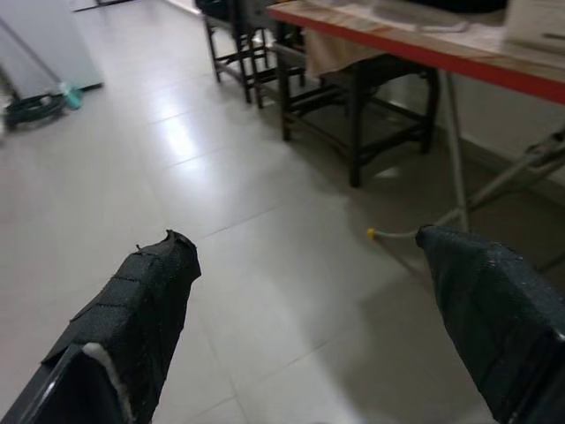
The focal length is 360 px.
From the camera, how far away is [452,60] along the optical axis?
46.2 cm

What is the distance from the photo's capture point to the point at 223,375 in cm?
96.1

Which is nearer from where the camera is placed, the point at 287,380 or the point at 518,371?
the point at 518,371

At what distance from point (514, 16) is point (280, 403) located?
0.885m

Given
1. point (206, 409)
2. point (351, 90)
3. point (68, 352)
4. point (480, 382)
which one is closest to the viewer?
point (68, 352)

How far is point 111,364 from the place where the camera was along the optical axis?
6.1 centimetres

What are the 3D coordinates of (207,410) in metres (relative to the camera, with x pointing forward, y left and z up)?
(0.903, 0.198, -0.486)

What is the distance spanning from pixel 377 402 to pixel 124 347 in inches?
37.19

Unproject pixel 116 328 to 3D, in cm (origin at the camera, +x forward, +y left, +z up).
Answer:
(6.2, 2.9, -2.0)

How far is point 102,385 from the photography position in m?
0.060

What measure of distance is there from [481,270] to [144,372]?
0.233 feet

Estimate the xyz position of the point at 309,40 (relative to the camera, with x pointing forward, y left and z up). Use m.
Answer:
(0.901, -0.053, 0.428)

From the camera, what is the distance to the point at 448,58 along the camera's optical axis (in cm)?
46.8

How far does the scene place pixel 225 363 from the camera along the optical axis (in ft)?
3.233

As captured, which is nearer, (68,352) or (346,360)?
(68,352)

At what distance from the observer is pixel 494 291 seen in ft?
0.238

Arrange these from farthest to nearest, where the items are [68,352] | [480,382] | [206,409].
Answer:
1. [206,409]
2. [480,382]
3. [68,352]

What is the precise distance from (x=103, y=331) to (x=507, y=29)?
54.2 centimetres

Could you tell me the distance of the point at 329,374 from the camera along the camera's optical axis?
0.932m

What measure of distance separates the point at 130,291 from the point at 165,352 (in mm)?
20

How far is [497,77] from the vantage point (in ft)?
1.359

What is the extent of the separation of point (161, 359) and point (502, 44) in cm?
53.0
